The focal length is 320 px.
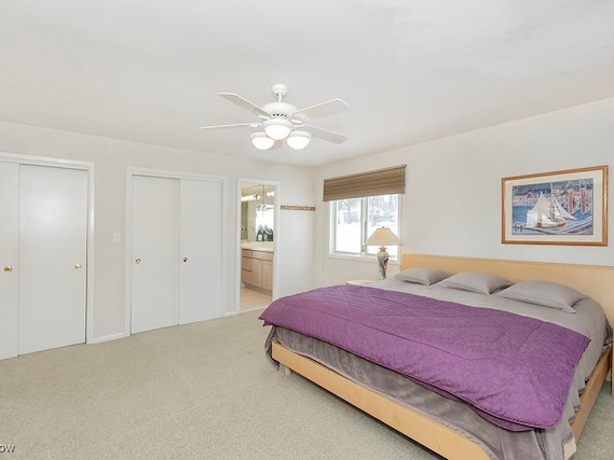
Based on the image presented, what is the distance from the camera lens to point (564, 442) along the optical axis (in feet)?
5.10

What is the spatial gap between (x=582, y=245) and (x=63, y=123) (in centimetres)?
514

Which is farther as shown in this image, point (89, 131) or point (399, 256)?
point (399, 256)

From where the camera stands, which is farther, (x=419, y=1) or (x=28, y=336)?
(x=28, y=336)

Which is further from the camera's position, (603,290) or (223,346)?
(223,346)

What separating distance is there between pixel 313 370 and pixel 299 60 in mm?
2236

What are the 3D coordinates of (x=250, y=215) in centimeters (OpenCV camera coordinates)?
(-132, -33, 759)

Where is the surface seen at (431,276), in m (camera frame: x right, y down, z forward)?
(1.37, 0.51, 3.62)

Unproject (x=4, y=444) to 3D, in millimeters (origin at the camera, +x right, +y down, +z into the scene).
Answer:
(-1830, 1300, 1922)

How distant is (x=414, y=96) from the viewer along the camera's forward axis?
2.70m

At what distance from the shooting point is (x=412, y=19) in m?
1.73

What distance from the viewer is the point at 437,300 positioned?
2841 millimetres

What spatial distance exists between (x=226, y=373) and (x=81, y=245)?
230 centimetres

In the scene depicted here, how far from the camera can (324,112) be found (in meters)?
2.14

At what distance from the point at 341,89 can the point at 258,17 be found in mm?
986

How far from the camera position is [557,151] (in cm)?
311

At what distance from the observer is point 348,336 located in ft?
7.24

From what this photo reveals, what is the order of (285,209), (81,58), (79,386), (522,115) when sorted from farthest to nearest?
(285,209) → (522,115) → (79,386) → (81,58)

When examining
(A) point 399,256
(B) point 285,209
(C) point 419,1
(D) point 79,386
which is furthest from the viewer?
(B) point 285,209

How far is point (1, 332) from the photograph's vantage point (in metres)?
3.23

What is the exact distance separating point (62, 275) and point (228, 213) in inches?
83.1

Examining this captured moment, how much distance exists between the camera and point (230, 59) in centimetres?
209

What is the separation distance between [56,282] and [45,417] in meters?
1.80
